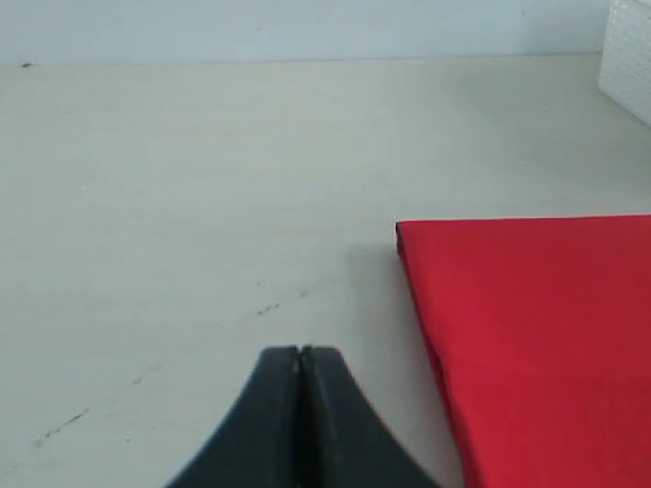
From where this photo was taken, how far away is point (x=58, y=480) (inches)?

11.6 inches or so.

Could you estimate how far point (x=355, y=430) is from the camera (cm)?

It's roughly 8.8 centimetres from the lens.

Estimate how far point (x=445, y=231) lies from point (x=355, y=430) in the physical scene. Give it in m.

0.335 metres or so.

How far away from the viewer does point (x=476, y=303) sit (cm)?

The depth is 36.6 centimetres.

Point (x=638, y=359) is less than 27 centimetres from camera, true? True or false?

False.

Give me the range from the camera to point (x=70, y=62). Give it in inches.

The depth is 25.7 inches.

